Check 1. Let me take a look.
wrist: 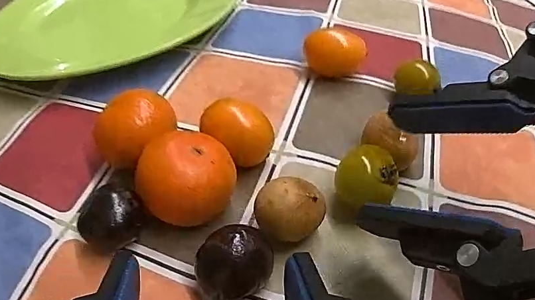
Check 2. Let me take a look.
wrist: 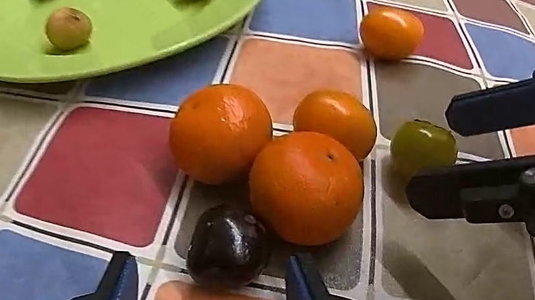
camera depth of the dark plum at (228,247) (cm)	12.5
